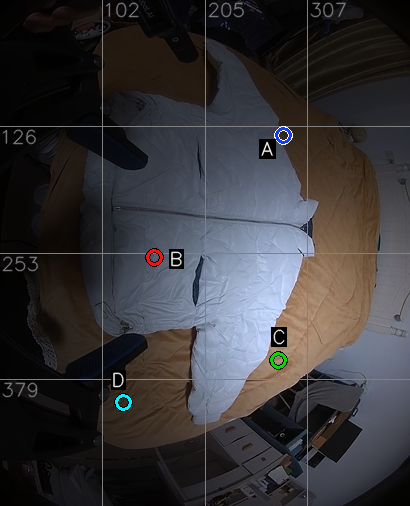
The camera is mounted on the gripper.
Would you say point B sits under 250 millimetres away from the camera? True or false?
false
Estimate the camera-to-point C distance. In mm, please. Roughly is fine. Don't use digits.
five hundred ninety-five millimetres
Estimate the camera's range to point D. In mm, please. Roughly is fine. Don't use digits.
three hundred thirty-eight millimetres
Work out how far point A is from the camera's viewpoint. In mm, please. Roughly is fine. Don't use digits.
six hundred twenty millimetres
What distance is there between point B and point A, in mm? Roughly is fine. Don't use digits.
six hundred seventy-three millimetres
